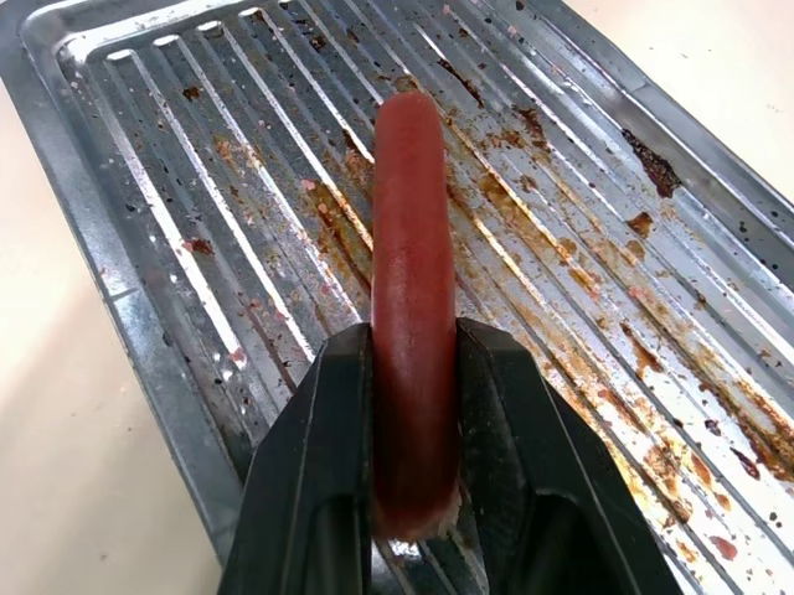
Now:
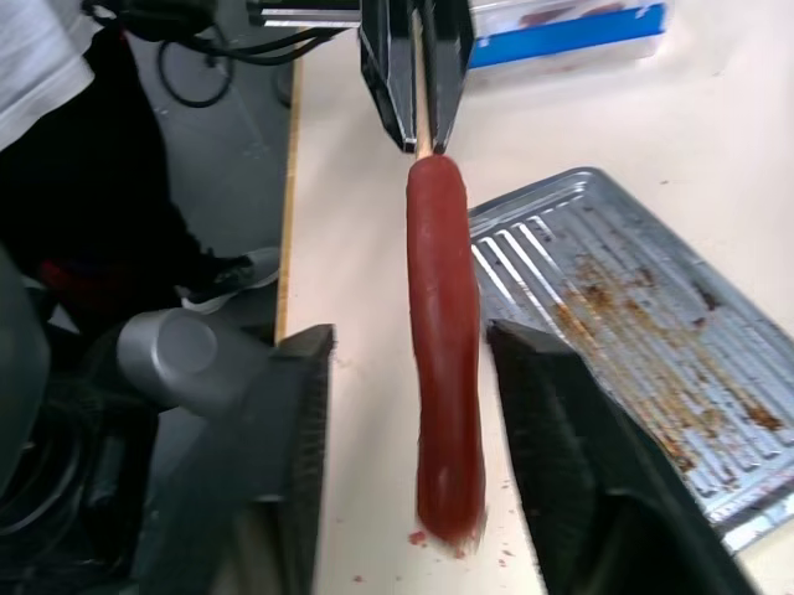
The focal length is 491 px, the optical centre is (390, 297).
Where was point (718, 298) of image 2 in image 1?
[678, 168]
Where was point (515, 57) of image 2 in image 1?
out of view
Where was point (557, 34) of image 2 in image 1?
out of view
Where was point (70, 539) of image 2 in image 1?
out of view
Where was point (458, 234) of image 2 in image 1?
moved
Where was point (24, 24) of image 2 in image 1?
out of view
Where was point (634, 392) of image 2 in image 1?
hidden
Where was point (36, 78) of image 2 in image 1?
out of view
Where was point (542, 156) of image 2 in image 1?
out of view
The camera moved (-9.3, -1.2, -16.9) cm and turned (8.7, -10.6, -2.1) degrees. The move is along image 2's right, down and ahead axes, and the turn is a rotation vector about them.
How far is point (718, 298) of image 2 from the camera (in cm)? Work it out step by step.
Match in image 1: (678, 168)
Lens distortion: small
With the camera's turn undone = (678, 168) rotated by (-8.7, 10.6, 2.1) degrees = (809, 246)
Disparity in x = 809 − 718 = 91 px
Pixels from centre = 809 − 390 = 419 px
Depth = (focal length × move right − pixels from centre × move ahead) / disparity = (491 × (-9.3) − 419 × (-16.9)) / 91 = (-4566.3 − (-7081.1)) / 91 = 2514.8 / 91 = 27.6 cm
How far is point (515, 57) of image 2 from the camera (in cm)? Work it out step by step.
Match in image 1: out of view, so can't triangulate
Estimated depth ≈ 36.2 cm
